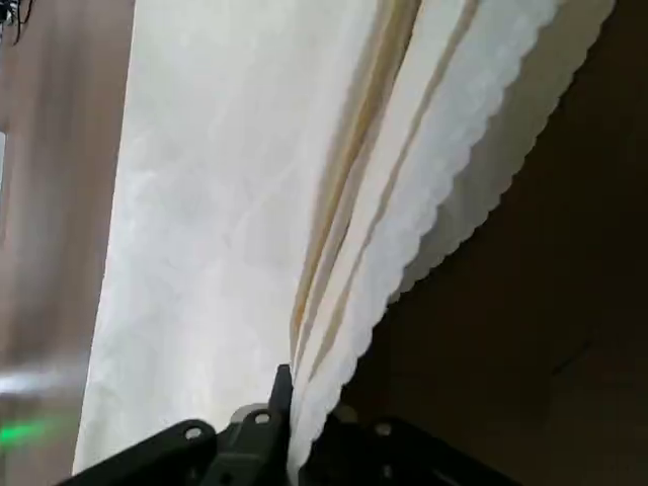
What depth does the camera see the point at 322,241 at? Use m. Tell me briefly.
0.149 meters.
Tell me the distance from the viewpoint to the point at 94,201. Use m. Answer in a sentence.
It's about 0.448 meters away.
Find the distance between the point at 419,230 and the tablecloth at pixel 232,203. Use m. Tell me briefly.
About 0.143 meters.
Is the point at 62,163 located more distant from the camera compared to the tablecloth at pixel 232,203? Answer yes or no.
yes
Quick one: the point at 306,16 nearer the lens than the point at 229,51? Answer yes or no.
yes
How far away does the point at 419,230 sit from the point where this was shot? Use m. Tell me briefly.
Roughly 0.122 meters.
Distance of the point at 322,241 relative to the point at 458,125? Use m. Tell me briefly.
Just about 0.064 meters.
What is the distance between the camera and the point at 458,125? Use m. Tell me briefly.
Estimated at 0.107 meters.
